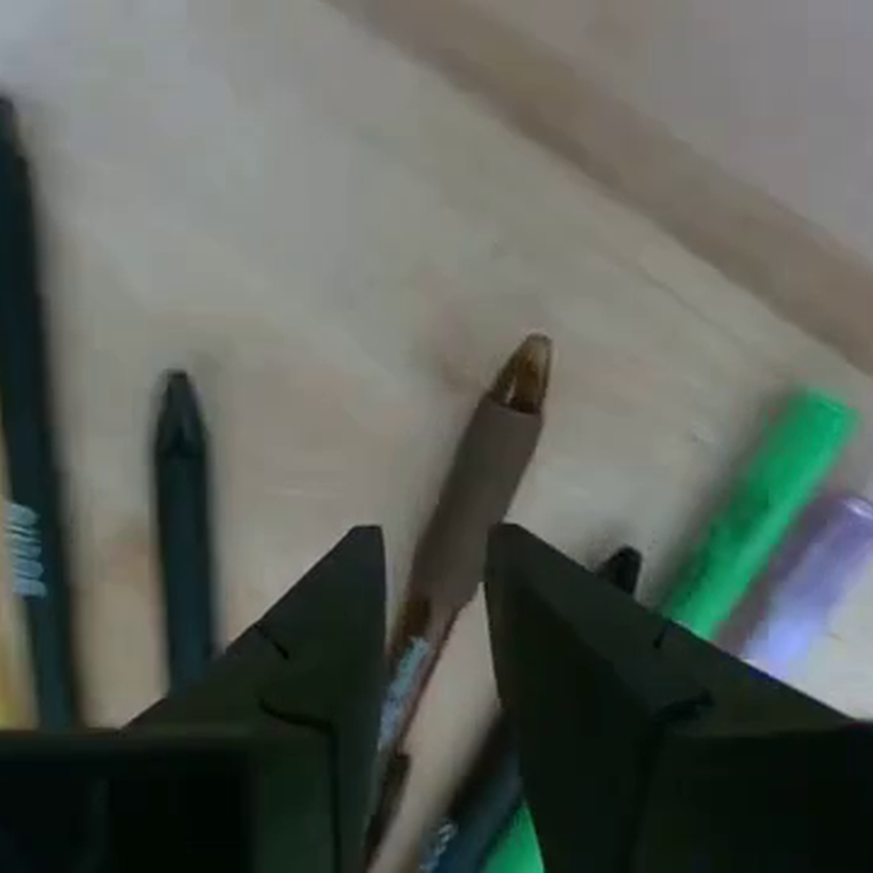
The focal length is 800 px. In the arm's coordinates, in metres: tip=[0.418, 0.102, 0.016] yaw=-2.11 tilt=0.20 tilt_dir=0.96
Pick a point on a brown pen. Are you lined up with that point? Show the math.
Brown pen: pixel (469, 505)
Where the gripper would land: (463, 505)
Gap right in the picture ≈ 0.001 m
Gap up in the picture ≈ 0.001 m
Picture right, in the arm's axes = (cos(yaw), sin(yaw)) = (cos(-2.11), sin(-2.11)) = (-0.513, -0.858)
Picture up, in the arm's axes = (-sin(yaw), cos(yaw)) = (0.858, -0.513)
Move = gap right * picture right + gap up * picture up = 0.001 * (-0.513, -0.858) + 0.001 * (0.858, -0.513) = (0.000, -0.001) m
Target = tip + move = (0.418, 0.102) + (0.000, -0.001) = (0.418, 0.101) m
Length of the move = sqrt(0.000^2 + (-0.001)^2) = 0.001 m
Lined up (within 0.02 m)? 0.001 < 0.02, so yes
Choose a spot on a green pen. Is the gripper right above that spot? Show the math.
Green pen: pixel (757, 527)
Where the gripper would land: (463, 505)
Gap right in the picture ≈ 0.045 m
Gap up in the picture ≈ 0.001 m
Picture right, in the arm's axes = (cos(yaw), sin(yaw)) = (cos(-2.11), sin(-2.11)) = (-0.513, -0.858)
Picture up, in the arm's axes = (-sin(yaw), cos(yaw)) = (0.858, -0.513)
Move = gap right * picture right + gap up * picture up = 0.045 * (-0.513, -0.858) + 0.001 * (0.858, -0.513) = (-0.022, -0.039) m
Target = tip + move = (0.418, 0.102) + (-0.022, -0.039) = (0.396, 0.063) m
Length of the move = sqrt((-0.022)^2 + (-0.039)^2) = 0.045 m
Lined up (within 0.02 m)? 0.045 >= 0.02, so no
